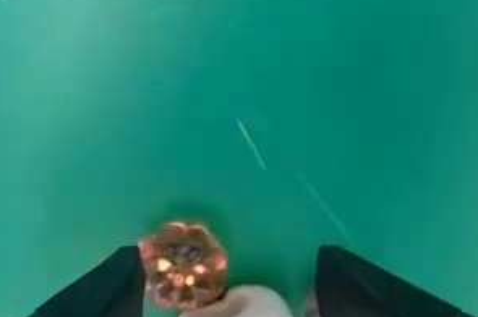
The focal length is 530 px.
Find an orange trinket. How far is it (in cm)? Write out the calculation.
Pixel: (180, 261)
Edge pixels: (178, 222), (193, 308)
Size in pixels = sqrt((193 - 178)^2 + (308 - 222)^2) = 87 px
Physical size: about 2.2 cm
Depth = focal length * physical size / size in pixels = 530 * 2.2 / 87 = 13.4 cm
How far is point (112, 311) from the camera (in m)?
0.078
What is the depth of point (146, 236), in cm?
13.7
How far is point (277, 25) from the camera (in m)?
0.123
